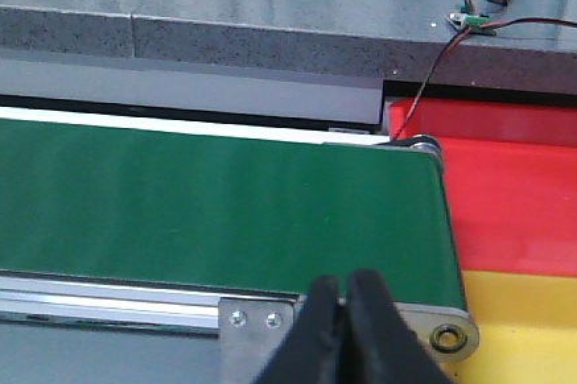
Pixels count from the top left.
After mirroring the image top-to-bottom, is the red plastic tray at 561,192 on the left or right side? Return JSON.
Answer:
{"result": "right"}
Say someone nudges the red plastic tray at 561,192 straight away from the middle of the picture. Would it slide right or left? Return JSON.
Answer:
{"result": "right"}
